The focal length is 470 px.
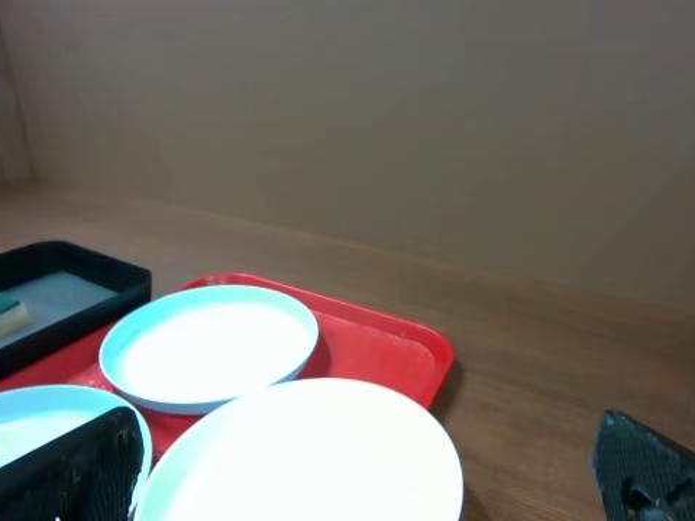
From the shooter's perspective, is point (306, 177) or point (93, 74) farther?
point (93, 74)

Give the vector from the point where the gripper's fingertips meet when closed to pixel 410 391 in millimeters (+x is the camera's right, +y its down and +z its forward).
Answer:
(48, 74, 291)

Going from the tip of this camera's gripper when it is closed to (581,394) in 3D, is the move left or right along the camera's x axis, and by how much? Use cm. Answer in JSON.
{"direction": "right", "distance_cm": 19.5}

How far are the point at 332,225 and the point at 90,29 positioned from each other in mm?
516

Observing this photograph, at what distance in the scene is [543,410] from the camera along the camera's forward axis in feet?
1.223

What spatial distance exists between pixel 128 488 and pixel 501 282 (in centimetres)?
53.9

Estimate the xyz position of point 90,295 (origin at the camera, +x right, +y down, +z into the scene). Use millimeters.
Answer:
(-276, 38, 516)

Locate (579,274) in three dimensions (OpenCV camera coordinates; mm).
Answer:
(286, 17, 563)

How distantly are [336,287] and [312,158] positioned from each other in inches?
8.50

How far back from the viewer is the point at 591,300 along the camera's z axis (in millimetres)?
543

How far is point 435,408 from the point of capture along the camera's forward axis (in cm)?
37.3

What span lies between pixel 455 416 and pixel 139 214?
0.611 metres

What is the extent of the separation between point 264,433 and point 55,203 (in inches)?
26.75

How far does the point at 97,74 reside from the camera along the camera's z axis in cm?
80.4

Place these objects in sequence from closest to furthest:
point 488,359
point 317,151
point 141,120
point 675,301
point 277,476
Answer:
point 277,476 → point 488,359 → point 675,301 → point 317,151 → point 141,120

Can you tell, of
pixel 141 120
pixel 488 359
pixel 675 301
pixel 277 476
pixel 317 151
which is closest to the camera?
pixel 277 476

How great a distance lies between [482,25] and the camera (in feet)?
1.688

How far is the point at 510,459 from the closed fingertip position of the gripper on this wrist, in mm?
278

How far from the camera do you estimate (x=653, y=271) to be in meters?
0.524

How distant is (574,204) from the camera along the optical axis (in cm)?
53.7

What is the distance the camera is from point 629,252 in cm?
52.9

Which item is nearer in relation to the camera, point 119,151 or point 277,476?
point 277,476

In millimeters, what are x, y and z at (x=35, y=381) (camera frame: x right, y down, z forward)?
(-246, 96, 380)

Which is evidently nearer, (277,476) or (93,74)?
(277,476)

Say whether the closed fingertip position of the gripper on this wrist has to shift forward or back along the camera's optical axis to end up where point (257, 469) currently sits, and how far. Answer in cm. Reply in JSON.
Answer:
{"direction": "forward", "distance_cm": 21.3}

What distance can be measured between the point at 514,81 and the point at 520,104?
0.026 meters

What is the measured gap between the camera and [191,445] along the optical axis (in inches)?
12.23
